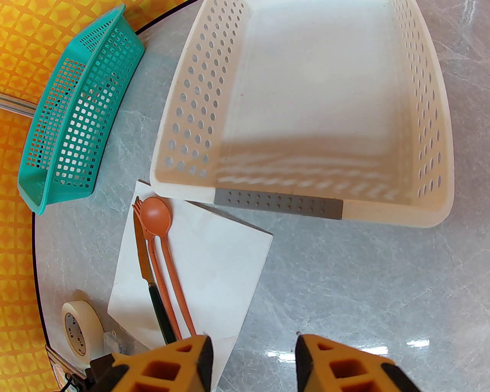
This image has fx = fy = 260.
Operator question: how far should I jog the arm left/right and up/down to center on the masking tape roll at (84, 332)?
Answer: That's 261 mm to the left and 225 mm down.
Move the jaws to point at the knife at (167, 335): how far each way?
Answer: Adjust 96 mm to the left and 164 mm down.
if the hand moves 80 mm straight ahead, does it still fall short of the napkin at (218, 253)
Answer yes or no.
Answer: yes
In the left-right direction, how far is the napkin at (218, 253) from the fingers?
Answer: Best guess: 31 mm to the left.
Which direction and how far sideways to align the fingertips with the spoon at (155, 213)?
Answer: 105 mm to the left, more or less.
